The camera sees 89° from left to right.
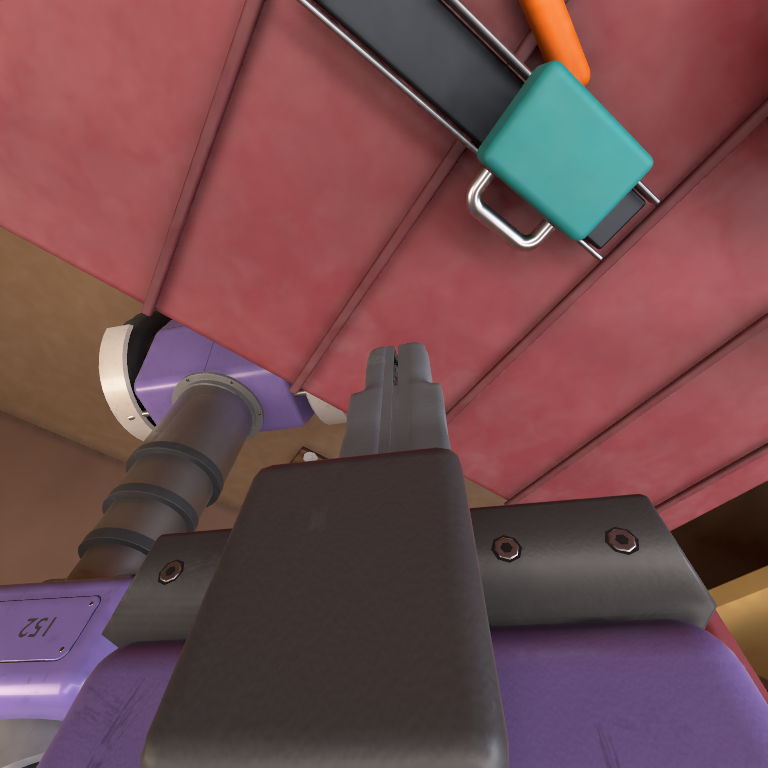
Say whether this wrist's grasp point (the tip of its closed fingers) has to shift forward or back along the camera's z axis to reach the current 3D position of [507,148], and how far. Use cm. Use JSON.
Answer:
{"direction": "forward", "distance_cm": 7.4}

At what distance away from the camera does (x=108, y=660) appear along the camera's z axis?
0.061 metres

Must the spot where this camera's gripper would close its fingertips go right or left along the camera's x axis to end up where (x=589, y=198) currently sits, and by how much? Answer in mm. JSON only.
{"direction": "right", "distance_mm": 122}

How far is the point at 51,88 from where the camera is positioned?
285 millimetres

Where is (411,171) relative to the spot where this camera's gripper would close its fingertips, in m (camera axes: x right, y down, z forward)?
(0.014, -0.163, 0.147)

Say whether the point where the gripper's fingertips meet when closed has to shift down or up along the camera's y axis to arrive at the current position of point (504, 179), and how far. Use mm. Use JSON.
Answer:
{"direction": "up", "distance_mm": 124}

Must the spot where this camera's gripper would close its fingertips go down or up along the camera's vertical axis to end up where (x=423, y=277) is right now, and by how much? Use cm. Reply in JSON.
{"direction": "up", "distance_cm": 9.3}

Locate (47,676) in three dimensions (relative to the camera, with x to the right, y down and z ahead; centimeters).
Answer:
(-26.1, 22.7, 30.1)

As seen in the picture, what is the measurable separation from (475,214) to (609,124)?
0.291 ft

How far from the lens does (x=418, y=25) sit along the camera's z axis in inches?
9.57

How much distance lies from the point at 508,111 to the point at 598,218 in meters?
0.088

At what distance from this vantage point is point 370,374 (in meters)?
0.136

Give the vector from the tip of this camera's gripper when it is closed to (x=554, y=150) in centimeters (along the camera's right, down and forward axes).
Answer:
(9.4, -13.5, 7.3)

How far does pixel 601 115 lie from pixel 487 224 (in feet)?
0.283

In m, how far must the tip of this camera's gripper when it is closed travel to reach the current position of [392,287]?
0.218

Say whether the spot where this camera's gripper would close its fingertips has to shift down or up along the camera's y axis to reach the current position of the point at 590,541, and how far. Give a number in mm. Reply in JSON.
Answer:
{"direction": "down", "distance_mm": 29}

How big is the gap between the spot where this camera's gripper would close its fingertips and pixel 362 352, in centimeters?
24.5

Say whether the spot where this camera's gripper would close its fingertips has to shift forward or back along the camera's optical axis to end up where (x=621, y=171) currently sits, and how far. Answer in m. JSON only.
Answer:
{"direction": "forward", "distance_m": 0.078}

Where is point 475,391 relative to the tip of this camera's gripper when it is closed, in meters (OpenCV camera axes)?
(0.090, 0.012, 0.254)

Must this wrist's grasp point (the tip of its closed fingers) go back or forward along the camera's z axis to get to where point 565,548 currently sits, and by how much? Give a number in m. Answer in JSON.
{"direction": "back", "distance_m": 0.096}
